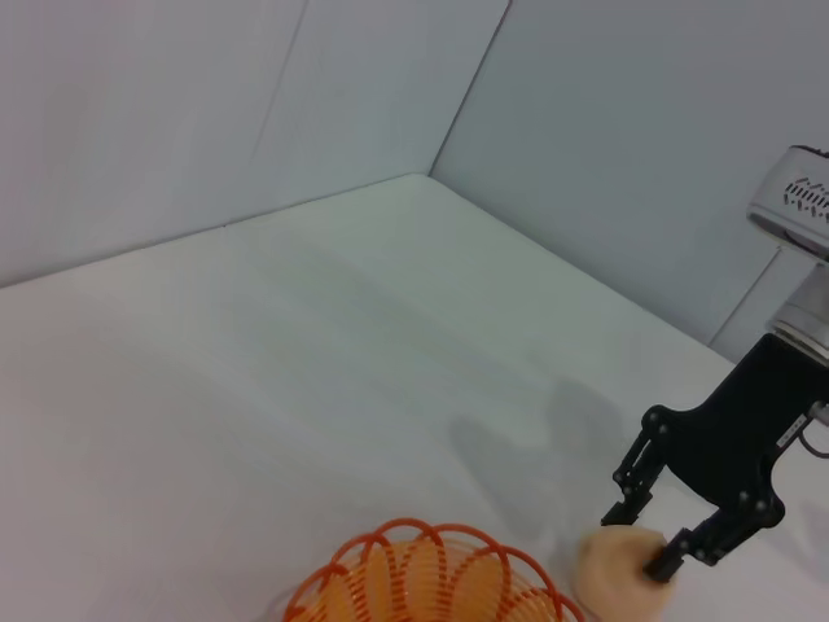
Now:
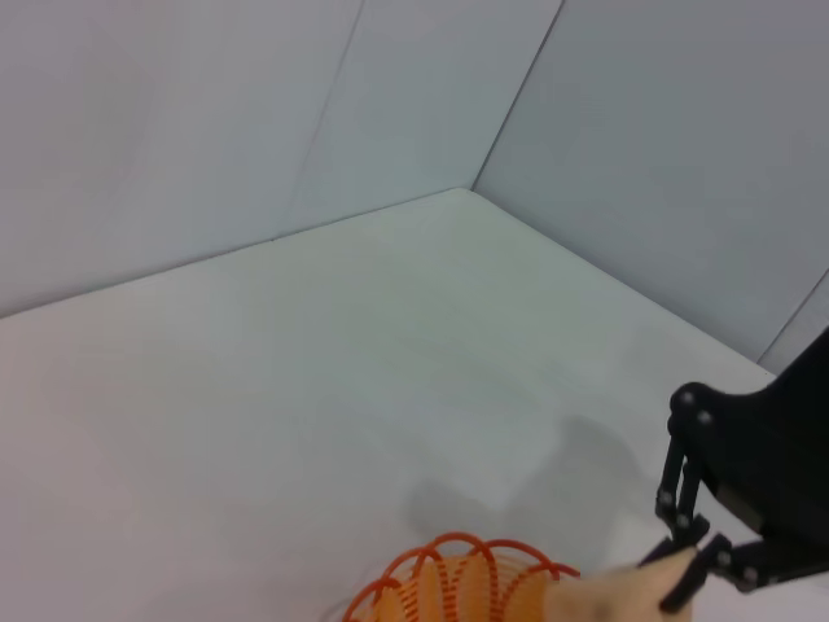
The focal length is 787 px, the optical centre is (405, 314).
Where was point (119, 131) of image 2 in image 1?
[59, 114]
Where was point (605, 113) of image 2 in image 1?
[560, 99]
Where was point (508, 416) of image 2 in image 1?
[462, 401]
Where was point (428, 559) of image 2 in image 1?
[375, 544]
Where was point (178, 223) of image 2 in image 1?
[124, 208]
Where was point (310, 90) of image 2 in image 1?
[260, 72]
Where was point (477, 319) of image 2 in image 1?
[432, 305]
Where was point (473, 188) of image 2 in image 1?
[430, 173]
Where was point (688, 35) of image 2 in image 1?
[641, 22]
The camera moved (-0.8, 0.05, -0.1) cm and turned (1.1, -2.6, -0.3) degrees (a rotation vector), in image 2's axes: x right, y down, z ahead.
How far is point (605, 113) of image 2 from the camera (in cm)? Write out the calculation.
In image 1: (560, 99)
Lens distortion: small
Without the rotation = (560, 99) rotated by (-1.1, 2.6, 0.3) degrees = (598, 114)
Shift in x = 598 - 605 = -7 px, too small to triangulate
Estimated depth: about 85.6 cm
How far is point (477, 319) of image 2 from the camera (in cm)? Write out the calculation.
In image 1: (432, 305)
Lens distortion: small
Without the rotation = (432, 305) rotated by (-1.1, 2.6, 0.3) degrees = (468, 320)
Shift in x = 468 - 477 = -9 px, too small to triangulate
Estimated depth: about 68.1 cm
